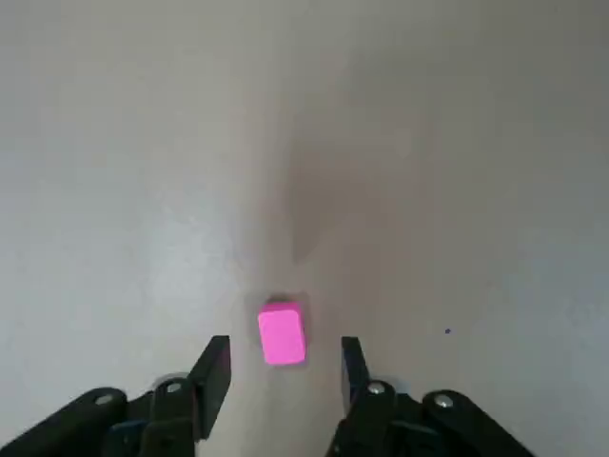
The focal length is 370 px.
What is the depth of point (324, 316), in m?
0.217
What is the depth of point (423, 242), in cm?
20.5
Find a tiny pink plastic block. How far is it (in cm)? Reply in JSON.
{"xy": [280, 319], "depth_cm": 20.5}
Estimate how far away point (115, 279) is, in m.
0.222
